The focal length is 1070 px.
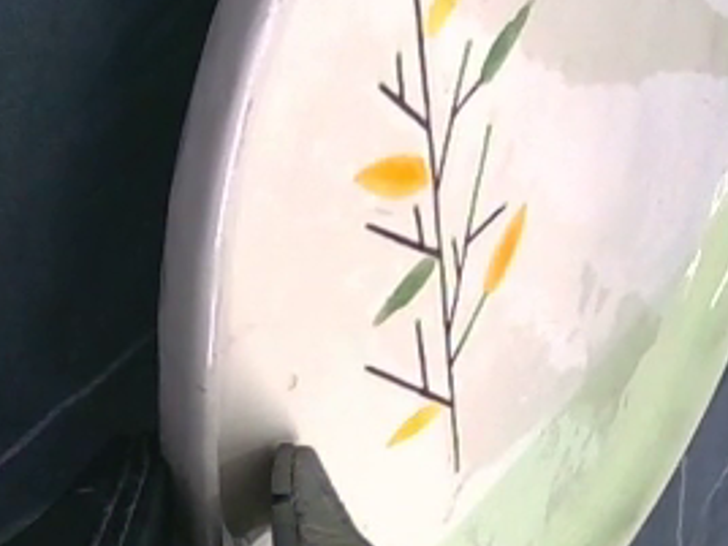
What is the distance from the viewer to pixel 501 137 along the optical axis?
0.571ft

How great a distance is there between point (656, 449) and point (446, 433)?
0.323 feet

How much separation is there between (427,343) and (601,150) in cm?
5.5

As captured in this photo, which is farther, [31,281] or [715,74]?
[715,74]

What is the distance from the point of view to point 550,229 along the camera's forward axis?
19.7 cm

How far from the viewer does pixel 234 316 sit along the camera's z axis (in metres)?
0.132

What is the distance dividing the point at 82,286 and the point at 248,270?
2.2 centimetres

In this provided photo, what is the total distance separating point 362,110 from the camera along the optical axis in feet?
0.468

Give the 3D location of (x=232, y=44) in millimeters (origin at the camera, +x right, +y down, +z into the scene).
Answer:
(-14, -24, 115)

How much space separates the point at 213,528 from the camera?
0.129 m

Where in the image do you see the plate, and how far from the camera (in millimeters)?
[547, 88], 181 millimeters

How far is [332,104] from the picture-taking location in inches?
5.41

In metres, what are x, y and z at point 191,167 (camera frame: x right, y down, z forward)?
(-0.019, -0.012, 0.118)

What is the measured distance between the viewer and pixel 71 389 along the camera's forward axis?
138 millimetres

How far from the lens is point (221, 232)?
117 millimetres

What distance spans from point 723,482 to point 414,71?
0.761 ft

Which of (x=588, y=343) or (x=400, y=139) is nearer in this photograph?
(x=400, y=139)

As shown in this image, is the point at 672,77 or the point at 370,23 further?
the point at 672,77
